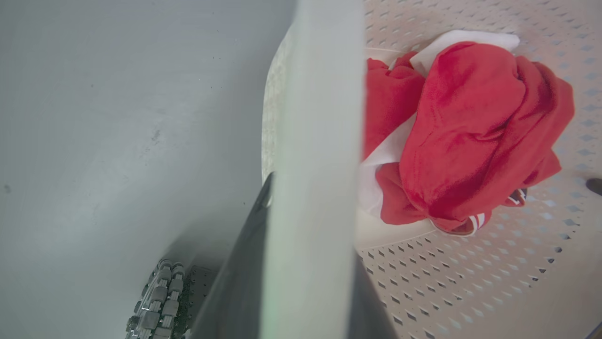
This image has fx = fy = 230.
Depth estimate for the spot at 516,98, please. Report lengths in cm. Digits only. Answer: 15.8
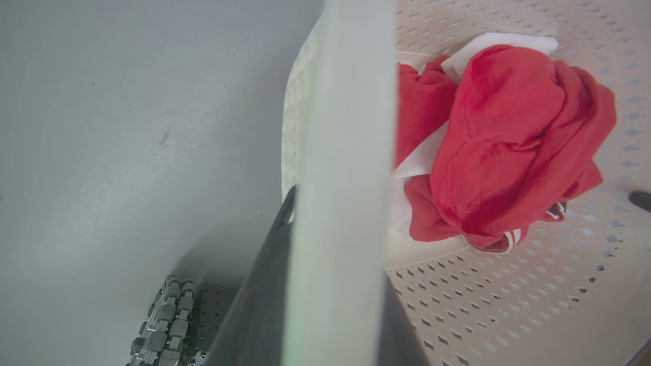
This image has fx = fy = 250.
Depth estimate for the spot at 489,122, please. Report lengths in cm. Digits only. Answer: 16.9
